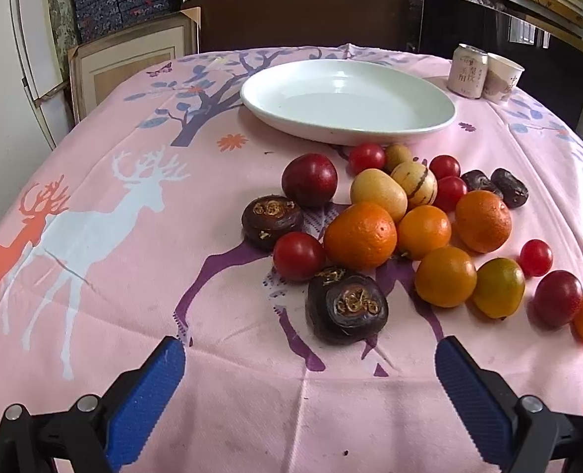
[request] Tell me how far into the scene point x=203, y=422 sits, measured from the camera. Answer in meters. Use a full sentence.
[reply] Point x=203, y=422 has a depth from the camera of 0.130m.
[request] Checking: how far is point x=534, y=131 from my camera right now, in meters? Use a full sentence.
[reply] Measured from the camera, point x=534, y=131 is 0.348m away.
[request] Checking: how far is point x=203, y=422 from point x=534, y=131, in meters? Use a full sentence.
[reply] The direct distance between point x=203, y=422 and point x=534, y=131 works out to 0.549m.
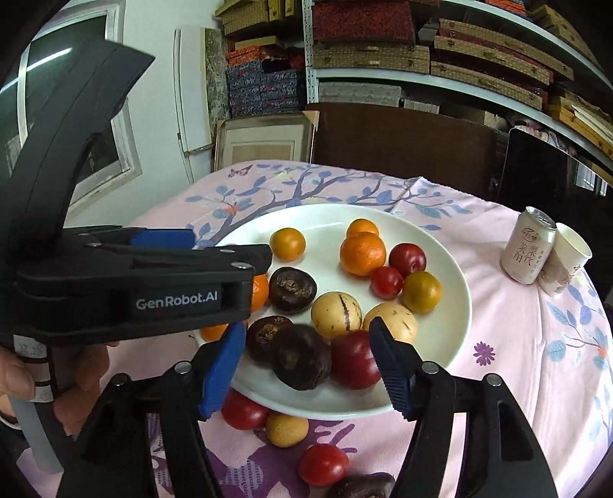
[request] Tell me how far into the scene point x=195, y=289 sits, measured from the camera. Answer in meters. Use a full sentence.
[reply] Point x=195, y=289 has a depth from the camera of 0.067m.
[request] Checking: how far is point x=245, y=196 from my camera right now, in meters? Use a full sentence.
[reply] Measured from the camera, point x=245, y=196 is 0.415m away.
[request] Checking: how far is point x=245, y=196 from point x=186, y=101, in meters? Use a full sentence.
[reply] The direct distance between point x=245, y=196 and point x=186, y=101 works out to 1.132m.
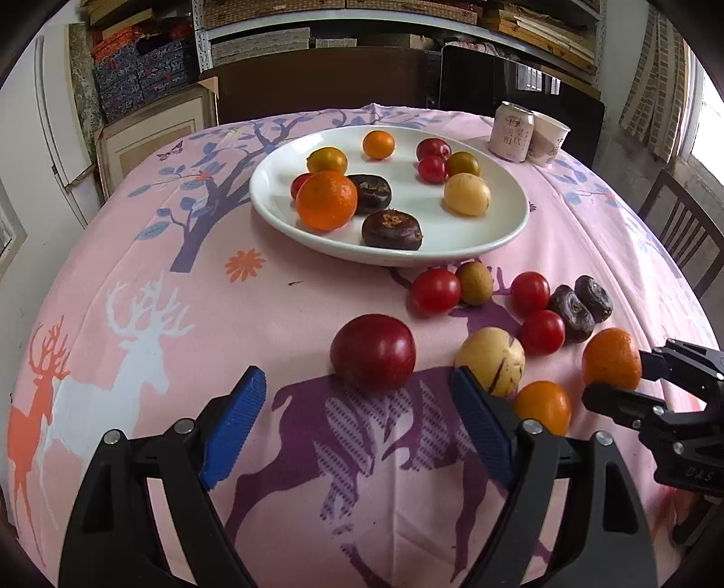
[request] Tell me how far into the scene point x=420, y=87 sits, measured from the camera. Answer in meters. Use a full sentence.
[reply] Point x=420, y=87 has a depth from the camera of 0.851m.
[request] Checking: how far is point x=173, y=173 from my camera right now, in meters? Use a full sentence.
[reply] Measured from the camera, point x=173, y=173 is 0.318m away.
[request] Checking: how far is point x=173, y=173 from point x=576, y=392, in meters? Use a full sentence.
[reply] The direct distance between point x=173, y=173 and point x=576, y=392 works out to 0.521m.
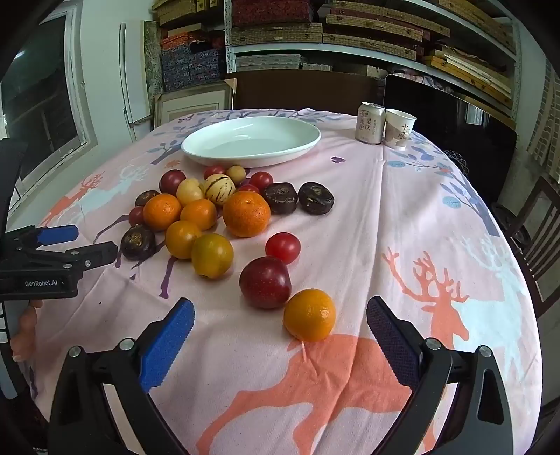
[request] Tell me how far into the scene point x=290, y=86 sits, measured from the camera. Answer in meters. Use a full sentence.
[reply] Point x=290, y=86 has a depth from the camera of 1.001m.
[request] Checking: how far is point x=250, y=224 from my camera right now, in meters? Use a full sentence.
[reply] Measured from the camera, point x=250, y=224 is 0.199m away.
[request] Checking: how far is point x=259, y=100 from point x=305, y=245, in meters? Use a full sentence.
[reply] The direct distance between point x=259, y=100 and point x=305, y=245 works out to 1.211m.
